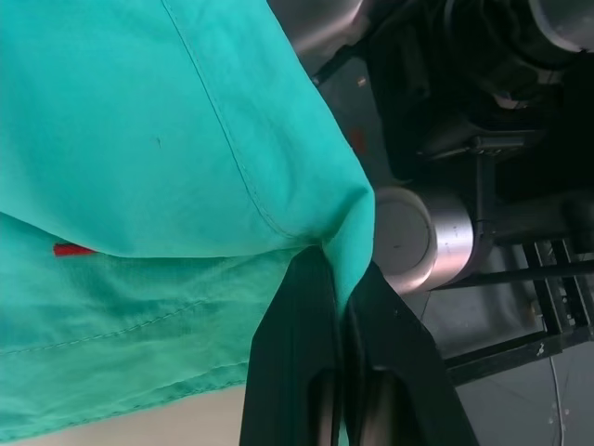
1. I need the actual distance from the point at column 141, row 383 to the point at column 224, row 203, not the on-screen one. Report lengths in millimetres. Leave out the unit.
73
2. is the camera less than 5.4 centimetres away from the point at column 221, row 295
no
